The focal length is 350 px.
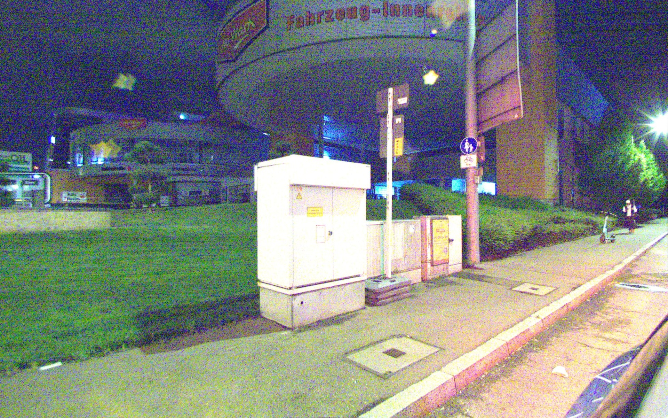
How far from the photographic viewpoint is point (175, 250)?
6.26 metres

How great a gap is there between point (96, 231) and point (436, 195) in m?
10.9

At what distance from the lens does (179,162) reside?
48195 millimetres

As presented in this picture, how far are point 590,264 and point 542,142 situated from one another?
18682 mm

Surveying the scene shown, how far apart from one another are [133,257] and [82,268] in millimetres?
774

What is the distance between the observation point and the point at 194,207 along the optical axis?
13.0 metres

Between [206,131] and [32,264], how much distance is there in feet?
158

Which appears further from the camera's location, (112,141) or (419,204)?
(112,141)

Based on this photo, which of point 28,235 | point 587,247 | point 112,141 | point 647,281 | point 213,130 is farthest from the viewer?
point 112,141

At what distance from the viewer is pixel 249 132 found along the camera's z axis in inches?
2103

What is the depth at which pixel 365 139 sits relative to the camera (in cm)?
5052

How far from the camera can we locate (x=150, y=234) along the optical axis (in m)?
6.92

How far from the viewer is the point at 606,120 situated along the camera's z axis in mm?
29908

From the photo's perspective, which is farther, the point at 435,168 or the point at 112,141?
the point at 112,141

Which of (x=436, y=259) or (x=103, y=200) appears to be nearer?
(x=436, y=259)

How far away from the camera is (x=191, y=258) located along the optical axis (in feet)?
19.5

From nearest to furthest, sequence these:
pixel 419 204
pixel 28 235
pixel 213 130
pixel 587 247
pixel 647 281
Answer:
pixel 28 235, pixel 647 281, pixel 587 247, pixel 419 204, pixel 213 130

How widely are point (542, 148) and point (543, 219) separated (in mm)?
11876

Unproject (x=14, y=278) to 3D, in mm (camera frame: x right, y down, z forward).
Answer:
(-3968, 888, 4342)

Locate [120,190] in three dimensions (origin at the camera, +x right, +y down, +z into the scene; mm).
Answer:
(-35094, -2411, 58082)

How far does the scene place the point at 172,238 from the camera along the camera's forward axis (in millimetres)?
6995

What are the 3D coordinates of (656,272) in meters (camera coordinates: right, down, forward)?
(7.47, 1.48, 7.89)

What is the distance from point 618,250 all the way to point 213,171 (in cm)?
4718
